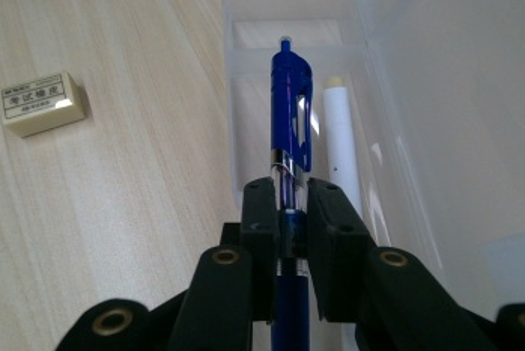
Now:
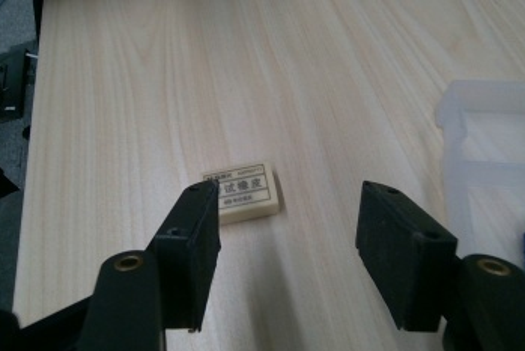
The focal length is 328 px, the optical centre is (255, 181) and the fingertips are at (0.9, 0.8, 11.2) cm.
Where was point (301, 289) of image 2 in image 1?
[105, 176]
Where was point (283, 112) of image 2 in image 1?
[91, 35]
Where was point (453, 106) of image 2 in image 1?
[231, 14]
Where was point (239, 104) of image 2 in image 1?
[48, 32]
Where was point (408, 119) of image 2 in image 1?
[203, 31]
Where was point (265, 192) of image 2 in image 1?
[62, 96]
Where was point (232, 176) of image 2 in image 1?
[30, 87]
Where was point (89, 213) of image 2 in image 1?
out of view
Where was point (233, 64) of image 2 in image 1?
out of view
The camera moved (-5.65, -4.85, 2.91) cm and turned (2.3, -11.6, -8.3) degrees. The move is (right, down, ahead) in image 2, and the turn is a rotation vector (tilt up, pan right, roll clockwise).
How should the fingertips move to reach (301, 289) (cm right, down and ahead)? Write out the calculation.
Match in image 1: (105, 176)
Lens distortion: small
Corrected for the turn = (105, 176) rotated by (-2.3, 11.6, 8.3) degrees = (180, 174)
Parallax in x = 180 − 301 = -121 px
Pixels from centre = 180 − 255 = -75 px
Depth = (focal length × move right − pixels from centre × move ahead) ÷ parallax = (328 × (-5.65) − (-75) × 2.91) ÷ (-121) = (-1853.2 − (-218.25)) ÷ (-121) = -1634.95 ÷ (-121) = 13.5 cm
Right of the camera = (x − centre x) × depth ÷ focal length = (301 − 255) × 13.5 ÷ 328 = 1.9 cm
Down from the camera = (y − centre y) × depth ÷ focal length = (289 − 181) × 13.5 ÷ 328 = 4.4 cm
Offset = (right, down, depth) − fingertips = (1.9, 4.4, 13.5) − (0.9, 0.8, 11.2) = (1.0, 3.6, 2.3) cm
Between the fingers? no
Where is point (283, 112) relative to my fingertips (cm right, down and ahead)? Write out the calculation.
Match in image 1: (91, 35)
Lens distortion: small
Corrected for the turn = (91, 35) rotated by (-2.3, 11.6, 8.3) degrees = (188, 44)
Parallax in x = 188 − 283 = -95 px
Pixels from centre = 188 − 255 = -67 px
Depth = (focal length × move right − pixels from centre × move ahead) ÷ parallax = (328 × (-5.65) − (-67) × 2.91) ÷ (-95) = (-1853.2 − (-194.97)) ÷ (-95) = -1658.23 ÷ (-95) = 17.5 cm
Right of the camera = (x − centre x) × depth ÷ focal length = (283 − 255) × 17.5 ÷ 328 = 1.5 cm
Down from the camera = (y − centre y) × depth ÷ focal length = (112 − 181) × 17.5 ÷ 328 = -3.7 cm
Offset = (right, down, depth) − fingertips = (1.5, -3.7, 17.5) − (0.9, 0.8, 11.2) = (0.6, -4.5, 6.3) cm
Between the fingers? no
